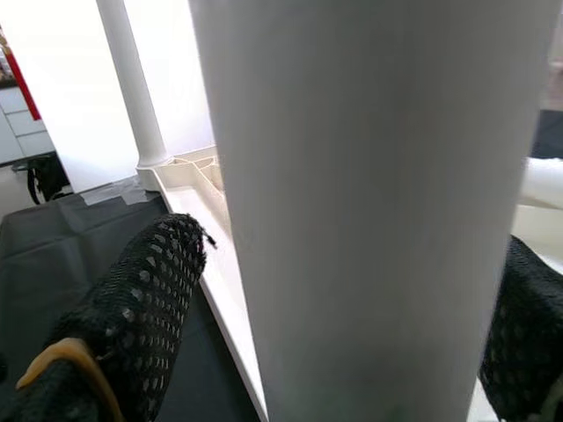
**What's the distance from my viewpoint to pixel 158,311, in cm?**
About 6.6 cm

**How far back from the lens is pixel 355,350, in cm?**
About 5.3 cm

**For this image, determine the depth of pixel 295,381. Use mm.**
About 61 mm

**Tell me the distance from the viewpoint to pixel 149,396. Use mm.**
About 62 mm

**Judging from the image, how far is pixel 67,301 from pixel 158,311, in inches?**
About 10.8 in

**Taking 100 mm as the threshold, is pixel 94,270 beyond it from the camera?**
Yes

